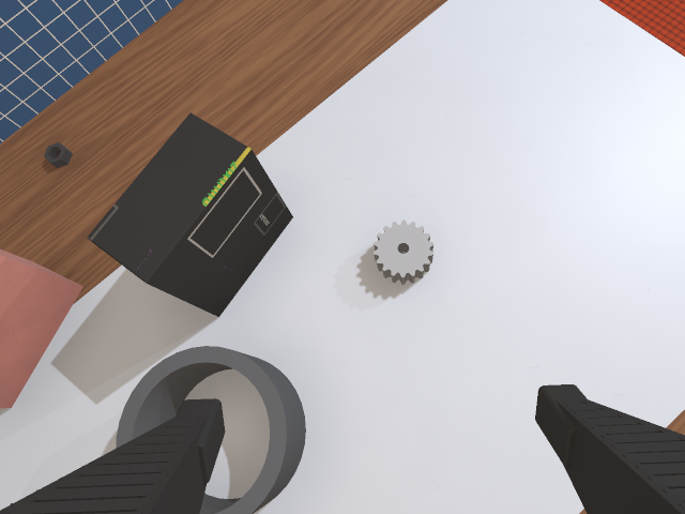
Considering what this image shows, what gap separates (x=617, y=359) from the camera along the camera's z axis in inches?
10.96

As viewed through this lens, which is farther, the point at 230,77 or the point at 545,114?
the point at 230,77

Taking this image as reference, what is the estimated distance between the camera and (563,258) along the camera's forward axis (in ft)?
0.98

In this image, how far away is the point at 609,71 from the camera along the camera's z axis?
0.33 metres

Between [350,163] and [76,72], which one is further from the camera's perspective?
[76,72]

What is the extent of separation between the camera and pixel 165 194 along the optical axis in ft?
0.79

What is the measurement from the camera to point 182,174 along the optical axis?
9.61 inches

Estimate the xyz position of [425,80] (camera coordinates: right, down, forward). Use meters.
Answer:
(0.061, -0.130, 0.352)

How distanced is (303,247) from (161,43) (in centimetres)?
22.5

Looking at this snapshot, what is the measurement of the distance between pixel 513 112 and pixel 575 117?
0.04 m

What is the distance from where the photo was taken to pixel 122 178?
0.36 metres

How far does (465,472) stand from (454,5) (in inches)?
13.09

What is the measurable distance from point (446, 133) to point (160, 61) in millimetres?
242

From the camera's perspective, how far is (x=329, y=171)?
1.116ft

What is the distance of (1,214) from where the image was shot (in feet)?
1.21

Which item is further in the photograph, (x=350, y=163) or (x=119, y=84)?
(x=119, y=84)

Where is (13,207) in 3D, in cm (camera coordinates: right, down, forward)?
(-25.5, -3.9, 36.8)

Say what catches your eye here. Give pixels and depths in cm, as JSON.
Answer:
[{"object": "gear", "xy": [404, 243], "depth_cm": 29.9}, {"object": "box", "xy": [196, 217], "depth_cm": 23.6}, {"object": "nut", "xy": [55, 152], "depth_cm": 37.4}]
